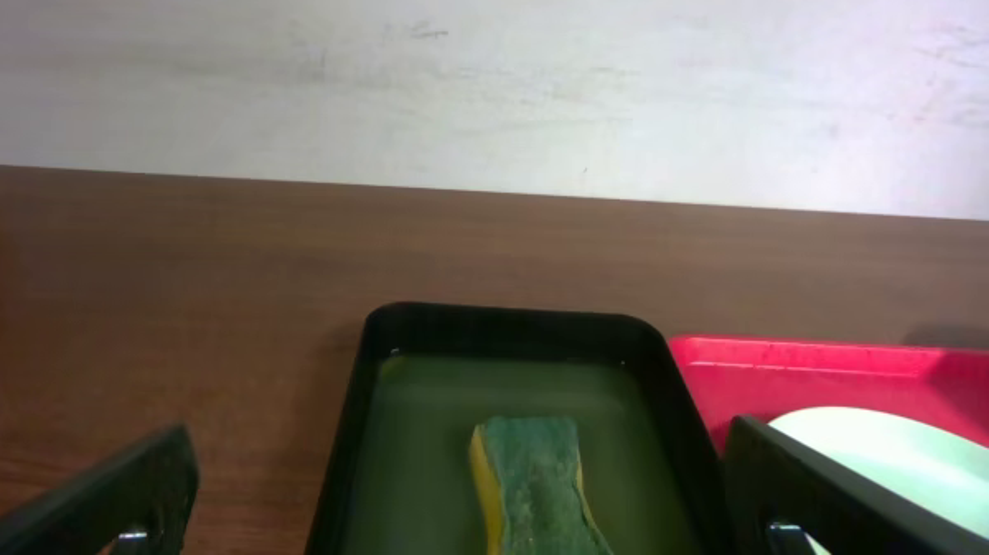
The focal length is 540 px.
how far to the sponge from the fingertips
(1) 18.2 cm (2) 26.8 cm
(1) 18.2 cm
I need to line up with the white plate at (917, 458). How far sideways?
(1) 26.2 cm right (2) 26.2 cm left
(1) 26.2 cm right
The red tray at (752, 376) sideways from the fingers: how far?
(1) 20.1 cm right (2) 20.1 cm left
(1) 20.1 cm right
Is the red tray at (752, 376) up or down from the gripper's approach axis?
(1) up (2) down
(2) down
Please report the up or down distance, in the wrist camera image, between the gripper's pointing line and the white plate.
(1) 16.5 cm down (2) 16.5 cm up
(1) 16.5 cm down
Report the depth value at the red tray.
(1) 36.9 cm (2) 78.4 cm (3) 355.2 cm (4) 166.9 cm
(1) 36.9 cm
